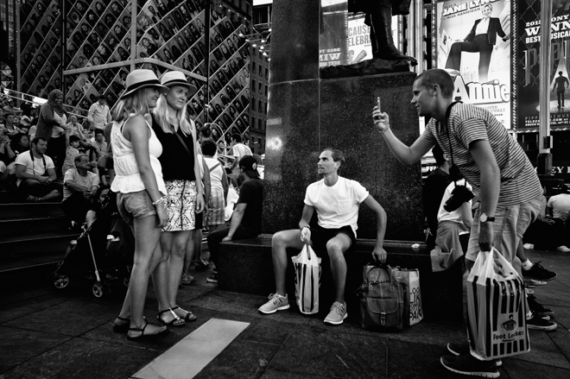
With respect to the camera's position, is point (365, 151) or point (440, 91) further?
point (365, 151)

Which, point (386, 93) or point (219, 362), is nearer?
point (219, 362)

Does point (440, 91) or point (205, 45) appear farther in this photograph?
point (205, 45)

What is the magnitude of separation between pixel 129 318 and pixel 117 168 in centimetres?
132

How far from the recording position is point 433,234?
15.9 feet

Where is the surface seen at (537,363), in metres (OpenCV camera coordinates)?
(1.87, 1.29, 2.82)

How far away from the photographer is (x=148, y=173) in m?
3.09

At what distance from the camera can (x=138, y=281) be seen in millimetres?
3152

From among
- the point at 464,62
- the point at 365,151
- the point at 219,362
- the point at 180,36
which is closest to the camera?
the point at 219,362

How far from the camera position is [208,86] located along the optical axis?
38812mm

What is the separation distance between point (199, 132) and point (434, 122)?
18.8 feet

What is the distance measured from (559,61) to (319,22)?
1261 inches

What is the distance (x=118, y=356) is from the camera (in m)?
2.84

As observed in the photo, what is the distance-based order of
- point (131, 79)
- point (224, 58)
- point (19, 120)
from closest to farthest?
1. point (131, 79)
2. point (19, 120)
3. point (224, 58)

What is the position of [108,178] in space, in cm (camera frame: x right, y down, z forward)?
(-346, -22, 747)

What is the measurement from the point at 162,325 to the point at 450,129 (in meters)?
2.92

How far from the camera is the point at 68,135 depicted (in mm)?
9109

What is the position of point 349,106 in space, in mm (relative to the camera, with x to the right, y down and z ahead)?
(823, -1061, 4887)

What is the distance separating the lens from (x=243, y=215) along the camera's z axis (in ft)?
17.4

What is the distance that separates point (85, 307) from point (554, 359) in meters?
4.33

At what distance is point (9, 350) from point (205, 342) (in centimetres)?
146

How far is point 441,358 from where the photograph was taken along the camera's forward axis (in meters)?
2.81

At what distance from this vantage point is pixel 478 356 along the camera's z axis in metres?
2.52
